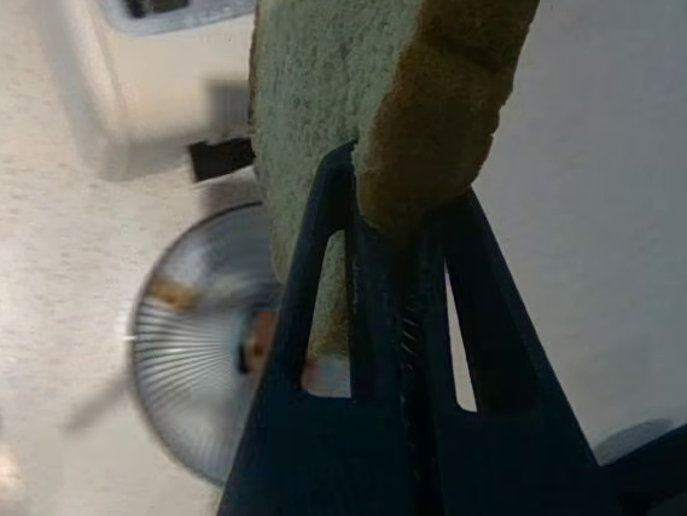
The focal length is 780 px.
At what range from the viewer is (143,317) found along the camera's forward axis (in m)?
0.48

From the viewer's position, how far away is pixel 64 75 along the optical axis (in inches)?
15.88

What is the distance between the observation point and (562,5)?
1.990 ft

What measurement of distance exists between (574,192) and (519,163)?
0.05m

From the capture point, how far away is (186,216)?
50.4 cm

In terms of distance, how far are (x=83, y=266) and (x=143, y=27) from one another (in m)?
0.20

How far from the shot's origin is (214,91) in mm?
344

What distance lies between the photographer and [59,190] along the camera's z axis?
0.47 meters

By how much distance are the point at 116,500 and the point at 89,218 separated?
178mm

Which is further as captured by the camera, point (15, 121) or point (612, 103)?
point (612, 103)

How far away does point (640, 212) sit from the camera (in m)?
0.64

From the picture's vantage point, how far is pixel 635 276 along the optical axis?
0.64 m

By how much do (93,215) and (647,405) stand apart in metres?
0.46

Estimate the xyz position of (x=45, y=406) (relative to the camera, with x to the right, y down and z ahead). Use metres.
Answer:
(-0.184, 0.091, 0.475)

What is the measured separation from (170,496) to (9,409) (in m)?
0.12

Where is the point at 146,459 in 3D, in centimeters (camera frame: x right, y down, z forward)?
(-12.6, 12.7, 49.7)

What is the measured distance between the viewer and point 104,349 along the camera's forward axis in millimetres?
487

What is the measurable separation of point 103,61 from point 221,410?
0.25 m

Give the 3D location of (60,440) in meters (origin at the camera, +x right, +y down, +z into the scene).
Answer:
(-0.175, 0.112, 0.478)

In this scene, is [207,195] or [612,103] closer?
[207,195]
